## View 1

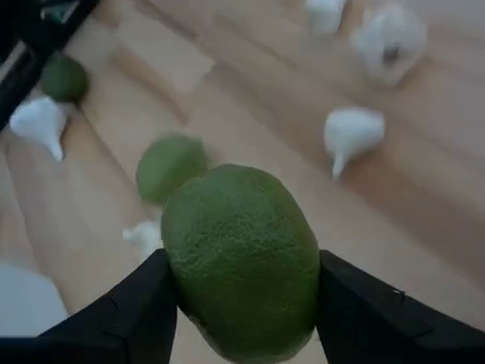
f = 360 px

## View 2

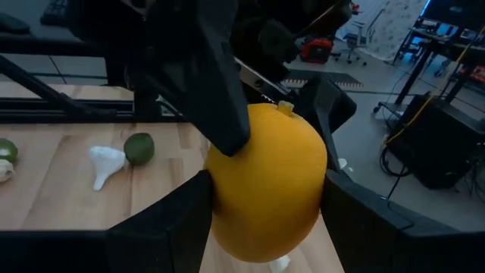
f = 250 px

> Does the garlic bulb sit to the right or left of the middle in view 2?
left
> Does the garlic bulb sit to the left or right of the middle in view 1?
right
